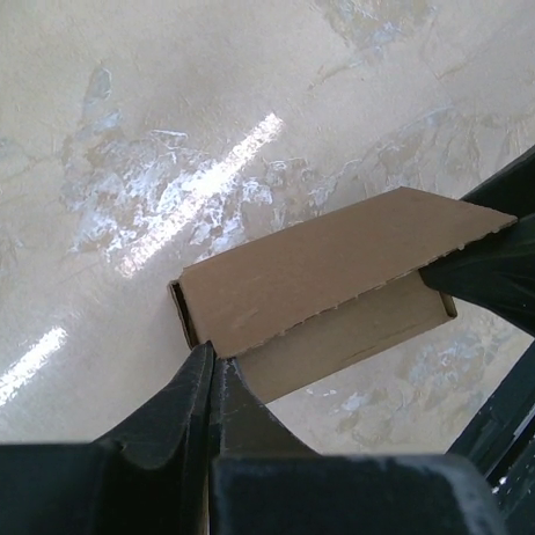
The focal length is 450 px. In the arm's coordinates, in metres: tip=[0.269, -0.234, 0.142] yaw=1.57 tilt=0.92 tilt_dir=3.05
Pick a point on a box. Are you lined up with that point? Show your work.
Box: pixel (325, 272)
Going straight down, the gripper lands at: (197, 336)
Error right in the picture: about 0.038 m
Error up in the picture: about 0.028 m
Picture right, in the arm's axes = (cos(yaw), sin(yaw)) = (cos(1.57), sin(1.57)) = (0.001, 1.000)
Picture up, in the arm's axes = (-sin(yaw), cos(yaw)) = (-1.000, 0.001)
Move = error right * picture right + error up * picture up = 0.038 * (0.001, 1.000) + 0.028 * (-1.000, 0.001) = (-0.028, 0.038) m
Goal = tip + move = (0.269, -0.234) + (-0.028, 0.038) = (0.241, -0.196) m
Distance to move = sqrt((-0.028)^2 + 0.038^2) = 0.047 m
Lined up (within 0.02 m)? 0.047 >= 0.02, so no
